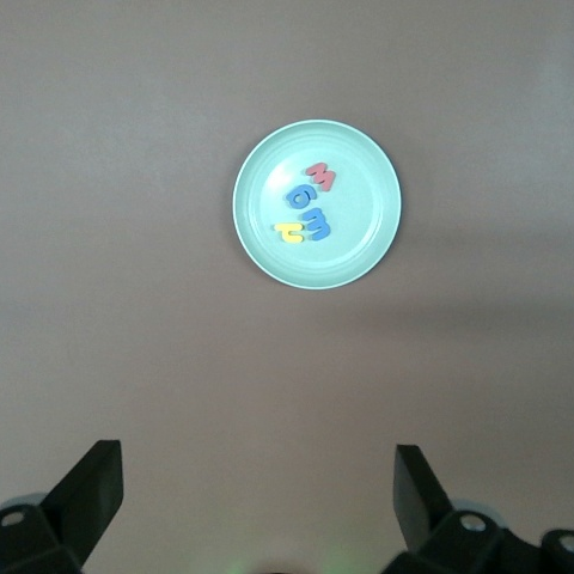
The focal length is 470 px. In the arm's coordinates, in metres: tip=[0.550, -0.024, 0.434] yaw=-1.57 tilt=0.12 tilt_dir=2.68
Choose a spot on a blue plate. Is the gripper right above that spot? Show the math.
Blue plate: at (317, 196)
Spot straight below the gripper: (297, 276)
Gap right in the image ≈ 0.026 m
Gap up in the image ≈ 0.097 m
Image right, in the arm's axes = (cos(yaw), sin(yaw)) = (cos(-1.57), sin(-1.57)) = (0.001, -1.000)
Image up, in the arm's axes = (-sin(yaw), cos(yaw)) = (1.000, 0.001)
Move = gap right · image right + gap up · image up = 0.026 · (0.001, -1.000) + 0.097 · (1.000, 0.001) = (0.097, -0.026) m
Goal = tip + move = (0.550, -0.024) + (0.097, -0.026) = (0.647, -0.050) m
Distance to move = √(0.097² + (-0.026)²) = 0.100 m
Lined up (within 0.02 m)? 0.100 ≥ 0.02, so no
